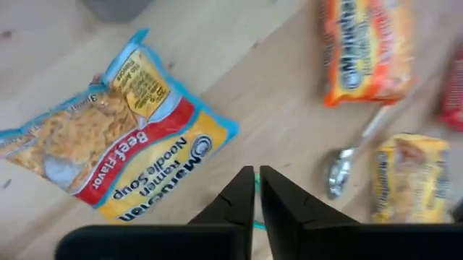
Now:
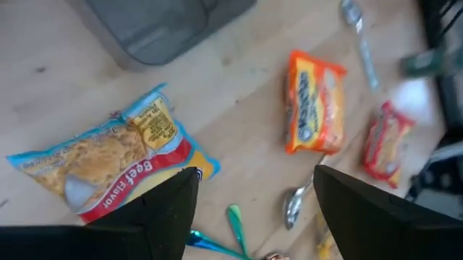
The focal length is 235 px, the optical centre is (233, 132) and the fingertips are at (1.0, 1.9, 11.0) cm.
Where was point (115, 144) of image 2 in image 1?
[95, 115]
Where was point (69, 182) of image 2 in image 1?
[47, 162]
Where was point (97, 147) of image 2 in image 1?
[73, 120]
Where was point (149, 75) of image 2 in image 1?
[133, 25]
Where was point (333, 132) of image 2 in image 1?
[394, 73]
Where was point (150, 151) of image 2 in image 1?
[141, 119]
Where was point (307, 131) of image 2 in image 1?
[353, 75]
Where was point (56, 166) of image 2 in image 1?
[28, 146]
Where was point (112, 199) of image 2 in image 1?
[101, 179]
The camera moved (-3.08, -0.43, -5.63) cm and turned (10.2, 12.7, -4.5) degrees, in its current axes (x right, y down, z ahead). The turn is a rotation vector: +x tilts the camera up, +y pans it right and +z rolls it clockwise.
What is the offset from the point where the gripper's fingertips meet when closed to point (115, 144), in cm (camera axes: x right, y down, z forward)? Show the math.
Same point in image 1: (95, 115)
Lens distortion: small
Without the rotation = (95, 115) rotated by (-10.2, -12.7, 4.5) degrees = (14, 143)
Shift in x = 14 − 115 = -101 px
Pixels from centre = 14 − 233 = -219 px
Depth = (focal length × move right − pixels from centre × move ahead) ÷ shift = (235 × (-3.08) − (-219) × (-5.63)) ÷ (-101) = (-723.8 − 1232.97) ÷ (-101) = -1956.77 ÷ (-101) = 19.4 cm
Right of the camera = (x − centre x) × depth ÷ focal length = (115 − 233) × 19.4 ÷ 235 = -9.7 cm
Down from the camera = (y − centre y) × depth ÷ focal length = (144 − 132) × 19.4 ÷ 235 = 1.0 cm
Offset = (right, down, depth) − fingertips = (-9.7, 1.0, 19.4) − (1.0, 1.9, 11.0) = (-10.7, -0.9, 8.4) cm
Between the fingers? no
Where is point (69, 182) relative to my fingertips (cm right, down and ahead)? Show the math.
Same point in image 1: (47, 162)
Lens distortion: small
Without the rotation = (47, 162) rotated by (-10.2, -12.7, 4.5) degrees = (-73, 198)
Shift in x = -73 − 69 = -142 px
Pixels from centre = -73 − 233 = -306 px
Depth = (focal length × move right − pixels from centre × move ahead) ÷ shift = (235 × (-3.08) − (-306) × (-5.63)) ÷ (-142) = (-723.8 − 1722.78) ÷ (-142) = -2446.58 ÷ (-142) = 17.2 cm
Right of the camera ≈ -12.2 cm
Down from the camera ≈ 3.7 cm
Offset = (right, down, depth) − fingertips = (-12.2, 3.7, 17.2) − (1.0, 1.9, 11.0) = (-13.2, 1.8, 6.2) cm
Between the fingers? no
